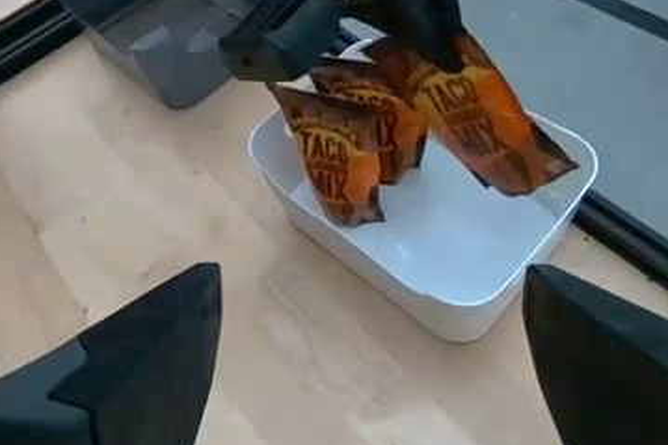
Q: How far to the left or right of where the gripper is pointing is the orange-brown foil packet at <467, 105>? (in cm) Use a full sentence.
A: The off-center distance of the orange-brown foil packet at <467, 105> from the gripper centerline is 7.1 centimeters to the right.
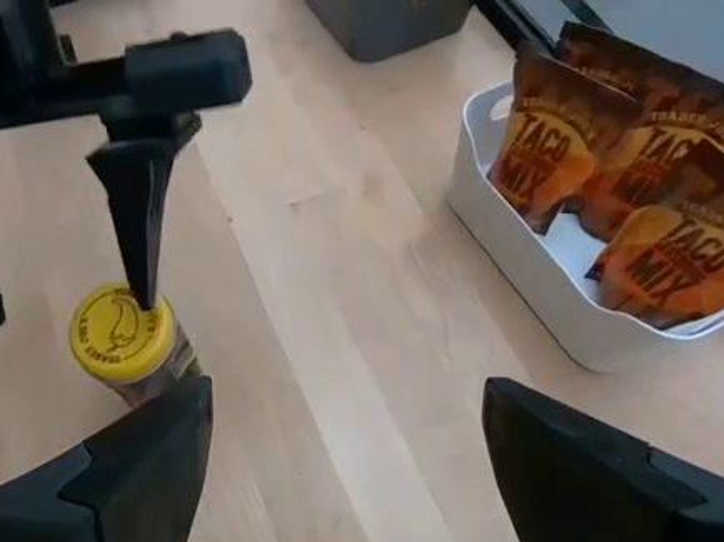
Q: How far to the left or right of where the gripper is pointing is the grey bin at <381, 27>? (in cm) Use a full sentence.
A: The off-center distance of the grey bin at <381, 27> from the gripper centerline is 6.0 centimeters to the right.
